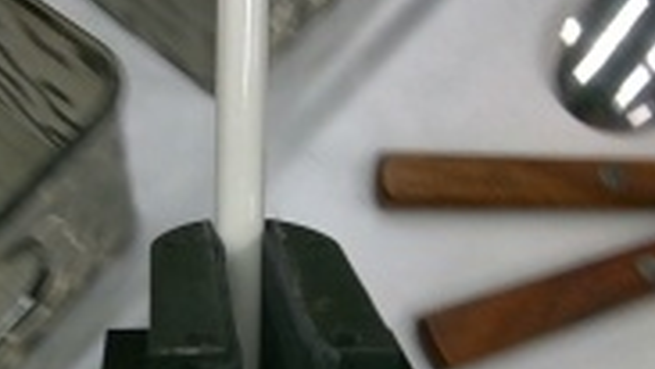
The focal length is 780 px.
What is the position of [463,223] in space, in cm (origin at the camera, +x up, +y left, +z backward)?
(-1.1, -3.7, -22.8)

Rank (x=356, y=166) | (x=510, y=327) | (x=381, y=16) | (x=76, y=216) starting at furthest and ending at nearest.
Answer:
(x=381, y=16)
(x=356, y=166)
(x=510, y=327)
(x=76, y=216)

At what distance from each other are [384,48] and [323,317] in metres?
0.179

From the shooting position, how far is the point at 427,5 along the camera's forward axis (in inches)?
10.09

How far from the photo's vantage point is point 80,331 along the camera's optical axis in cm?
19.9

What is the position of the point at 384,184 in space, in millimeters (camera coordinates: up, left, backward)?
(0, -14, -219)

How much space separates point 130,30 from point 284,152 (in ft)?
0.204

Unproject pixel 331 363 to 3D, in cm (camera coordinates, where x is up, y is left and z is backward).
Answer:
(-1.6, 0.0, -7.2)

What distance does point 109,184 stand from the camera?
169mm

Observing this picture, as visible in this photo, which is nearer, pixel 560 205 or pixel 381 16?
pixel 560 205

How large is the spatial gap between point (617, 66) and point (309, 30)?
0.296 ft

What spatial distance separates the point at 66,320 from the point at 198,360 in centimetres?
14.2

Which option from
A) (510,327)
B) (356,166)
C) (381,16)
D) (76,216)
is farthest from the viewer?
(381,16)

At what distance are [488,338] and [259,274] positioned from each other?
125mm

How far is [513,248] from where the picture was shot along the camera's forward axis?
0.744 feet

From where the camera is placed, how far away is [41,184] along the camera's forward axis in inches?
5.34

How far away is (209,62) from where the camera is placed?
0.218m

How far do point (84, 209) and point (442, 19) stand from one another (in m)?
0.138

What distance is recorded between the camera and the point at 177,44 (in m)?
0.222

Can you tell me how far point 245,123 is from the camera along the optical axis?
8.8cm

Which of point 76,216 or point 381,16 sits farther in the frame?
point 381,16

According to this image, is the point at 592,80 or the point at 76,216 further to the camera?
the point at 592,80

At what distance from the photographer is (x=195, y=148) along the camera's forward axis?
22.6 cm
